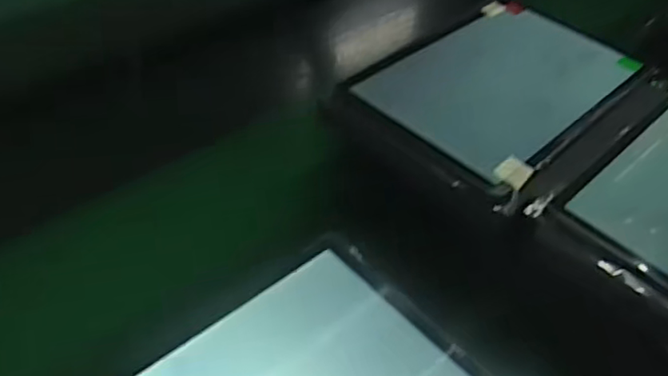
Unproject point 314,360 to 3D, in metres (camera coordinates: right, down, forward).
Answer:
(-0.030, 0.278, 1.006)

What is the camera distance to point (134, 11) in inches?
41.81

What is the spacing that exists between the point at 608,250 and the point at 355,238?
19.9 cm

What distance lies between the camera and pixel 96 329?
1.753 ft

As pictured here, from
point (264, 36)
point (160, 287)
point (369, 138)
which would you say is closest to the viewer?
point (369, 138)

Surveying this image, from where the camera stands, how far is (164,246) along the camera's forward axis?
56.6 cm

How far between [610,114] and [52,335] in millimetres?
490

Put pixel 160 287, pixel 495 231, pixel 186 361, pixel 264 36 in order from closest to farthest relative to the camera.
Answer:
1. pixel 495 231
2. pixel 160 287
3. pixel 186 361
4. pixel 264 36

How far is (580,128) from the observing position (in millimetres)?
461

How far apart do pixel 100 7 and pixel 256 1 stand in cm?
25.6

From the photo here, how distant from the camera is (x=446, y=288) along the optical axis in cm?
45.9

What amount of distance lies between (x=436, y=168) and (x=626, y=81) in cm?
19.3

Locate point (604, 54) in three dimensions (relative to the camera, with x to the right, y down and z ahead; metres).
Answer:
(0.242, -0.119, 0.544)

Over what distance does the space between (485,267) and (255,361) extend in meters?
0.645

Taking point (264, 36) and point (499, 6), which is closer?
point (499, 6)

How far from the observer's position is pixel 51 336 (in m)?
0.524

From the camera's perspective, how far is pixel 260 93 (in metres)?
1.092

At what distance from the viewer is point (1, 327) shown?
520mm

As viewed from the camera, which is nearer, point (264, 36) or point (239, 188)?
point (239, 188)

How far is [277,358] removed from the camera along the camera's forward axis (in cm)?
100.1

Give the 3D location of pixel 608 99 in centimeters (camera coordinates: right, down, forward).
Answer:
(22.4, -7.2, 49.5)

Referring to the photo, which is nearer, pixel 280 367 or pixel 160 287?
pixel 160 287

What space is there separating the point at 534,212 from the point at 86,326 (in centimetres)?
37.7
